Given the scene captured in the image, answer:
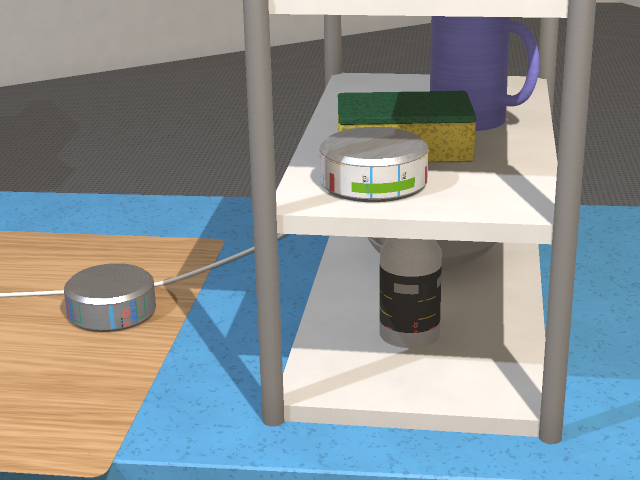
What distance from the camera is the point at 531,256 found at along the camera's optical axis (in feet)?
3.854

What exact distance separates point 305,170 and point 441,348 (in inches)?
7.96

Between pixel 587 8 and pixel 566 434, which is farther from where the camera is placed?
pixel 566 434

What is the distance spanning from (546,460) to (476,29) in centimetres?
37.0

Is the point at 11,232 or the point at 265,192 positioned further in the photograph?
the point at 11,232

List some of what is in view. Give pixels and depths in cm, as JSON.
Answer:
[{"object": "mug", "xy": [480, 63], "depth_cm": 100.1}]

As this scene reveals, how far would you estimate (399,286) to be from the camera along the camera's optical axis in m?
0.984

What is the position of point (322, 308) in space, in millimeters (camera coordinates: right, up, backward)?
(2, -64, -1078)

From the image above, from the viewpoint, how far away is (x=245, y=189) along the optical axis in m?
3.218

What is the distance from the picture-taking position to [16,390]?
3.220 ft

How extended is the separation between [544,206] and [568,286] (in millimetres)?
65

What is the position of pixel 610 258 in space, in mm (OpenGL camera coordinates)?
(304, -19, -1202)

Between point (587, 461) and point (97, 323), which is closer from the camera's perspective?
point (587, 461)

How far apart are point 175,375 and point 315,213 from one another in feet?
0.764

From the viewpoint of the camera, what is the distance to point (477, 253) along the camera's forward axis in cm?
111.6

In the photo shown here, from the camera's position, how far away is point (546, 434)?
891 millimetres

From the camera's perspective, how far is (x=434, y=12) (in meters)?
0.779

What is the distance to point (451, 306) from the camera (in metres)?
1.077
